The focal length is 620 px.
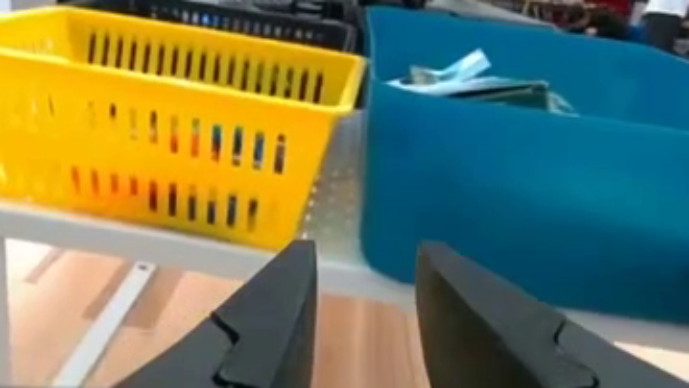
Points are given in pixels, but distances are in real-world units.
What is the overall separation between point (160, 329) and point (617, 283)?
285 mm

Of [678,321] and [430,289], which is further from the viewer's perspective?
[678,321]

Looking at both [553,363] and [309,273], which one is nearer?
[553,363]

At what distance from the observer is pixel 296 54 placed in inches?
11.73

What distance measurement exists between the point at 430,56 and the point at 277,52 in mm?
156

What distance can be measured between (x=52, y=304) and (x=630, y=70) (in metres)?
0.405

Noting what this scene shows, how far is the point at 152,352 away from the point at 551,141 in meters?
0.282

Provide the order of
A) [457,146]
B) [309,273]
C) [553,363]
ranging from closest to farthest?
[553,363]
[309,273]
[457,146]

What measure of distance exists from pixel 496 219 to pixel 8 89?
0.165m

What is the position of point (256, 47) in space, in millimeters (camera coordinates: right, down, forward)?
(-43, -71, 299)

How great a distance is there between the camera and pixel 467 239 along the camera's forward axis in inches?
8.14

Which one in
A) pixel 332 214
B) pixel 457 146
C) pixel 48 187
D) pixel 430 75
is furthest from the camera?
pixel 430 75

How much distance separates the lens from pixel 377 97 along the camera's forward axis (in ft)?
0.621

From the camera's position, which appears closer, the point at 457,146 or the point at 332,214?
the point at 457,146

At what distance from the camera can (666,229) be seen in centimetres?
20.1

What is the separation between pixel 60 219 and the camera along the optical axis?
21.9 cm

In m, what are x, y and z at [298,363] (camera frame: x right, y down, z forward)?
(-0.006, 0.021, 0.080)

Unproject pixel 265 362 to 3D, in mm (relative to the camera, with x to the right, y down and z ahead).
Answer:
(-8, 17, 66)

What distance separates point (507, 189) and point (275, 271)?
12.1 centimetres

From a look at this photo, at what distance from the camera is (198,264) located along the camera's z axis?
0.734ft

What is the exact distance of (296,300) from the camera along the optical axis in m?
0.082

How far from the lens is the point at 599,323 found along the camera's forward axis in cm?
22.2

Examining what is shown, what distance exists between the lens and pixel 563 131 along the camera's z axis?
0.606 ft
